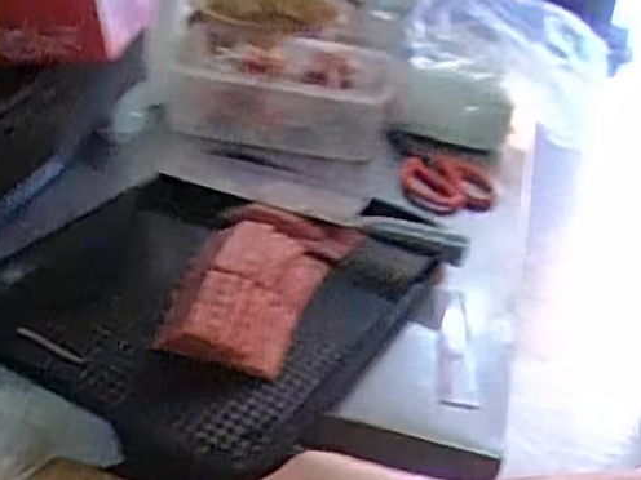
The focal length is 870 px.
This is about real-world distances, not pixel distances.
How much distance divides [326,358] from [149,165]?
0.282 meters

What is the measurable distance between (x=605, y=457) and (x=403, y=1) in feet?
3.615

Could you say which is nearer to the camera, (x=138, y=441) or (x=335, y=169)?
(x=138, y=441)

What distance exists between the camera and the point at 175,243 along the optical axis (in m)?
0.737

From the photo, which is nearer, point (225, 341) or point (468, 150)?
point (225, 341)

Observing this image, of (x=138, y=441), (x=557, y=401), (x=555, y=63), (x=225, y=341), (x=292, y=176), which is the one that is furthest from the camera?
(x=557, y=401)

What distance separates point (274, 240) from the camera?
2.541 ft

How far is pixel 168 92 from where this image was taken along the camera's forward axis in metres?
0.960

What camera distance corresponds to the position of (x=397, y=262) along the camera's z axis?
2.600 feet

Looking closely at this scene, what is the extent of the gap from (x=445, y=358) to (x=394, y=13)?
746 mm

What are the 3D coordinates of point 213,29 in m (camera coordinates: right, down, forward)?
(-0.129, -0.255, 1.058)

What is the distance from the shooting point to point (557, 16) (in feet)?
3.488

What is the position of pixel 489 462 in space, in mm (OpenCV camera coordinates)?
(122, 162, 635)

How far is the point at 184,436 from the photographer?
611 mm

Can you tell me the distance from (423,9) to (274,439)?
2.101 ft

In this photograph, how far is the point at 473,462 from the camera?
63.1 cm

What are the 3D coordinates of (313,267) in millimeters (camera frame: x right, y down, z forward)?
(-6, 24, 768)

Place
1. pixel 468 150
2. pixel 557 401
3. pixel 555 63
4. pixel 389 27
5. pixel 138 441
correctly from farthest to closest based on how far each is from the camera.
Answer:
pixel 557 401, pixel 389 27, pixel 555 63, pixel 468 150, pixel 138 441

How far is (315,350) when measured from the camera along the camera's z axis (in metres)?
0.689

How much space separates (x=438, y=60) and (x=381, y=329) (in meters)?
0.384

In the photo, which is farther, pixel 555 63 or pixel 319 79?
pixel 555 63

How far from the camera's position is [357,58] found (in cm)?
103.6

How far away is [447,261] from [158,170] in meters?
0.294
